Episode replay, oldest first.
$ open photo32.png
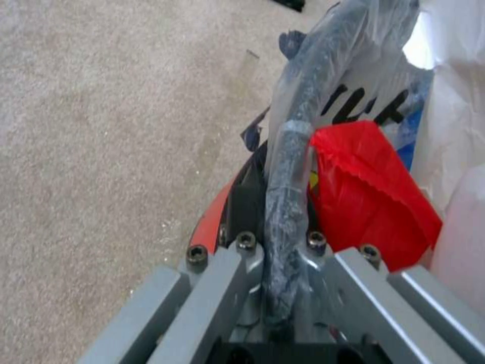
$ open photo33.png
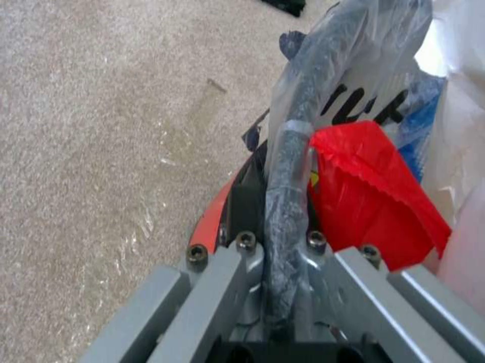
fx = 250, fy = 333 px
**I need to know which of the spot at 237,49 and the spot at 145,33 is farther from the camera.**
spot at 237,49

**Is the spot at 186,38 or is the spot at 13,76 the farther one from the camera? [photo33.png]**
spot at 186,38

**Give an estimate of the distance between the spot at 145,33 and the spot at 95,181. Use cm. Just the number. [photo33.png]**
25.9

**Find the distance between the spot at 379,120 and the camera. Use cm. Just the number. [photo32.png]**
18.4

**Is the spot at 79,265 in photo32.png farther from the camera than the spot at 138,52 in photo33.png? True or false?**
false

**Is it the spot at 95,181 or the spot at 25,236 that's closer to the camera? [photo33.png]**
spot at 25,236

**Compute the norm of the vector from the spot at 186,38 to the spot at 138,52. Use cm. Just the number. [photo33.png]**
10.6

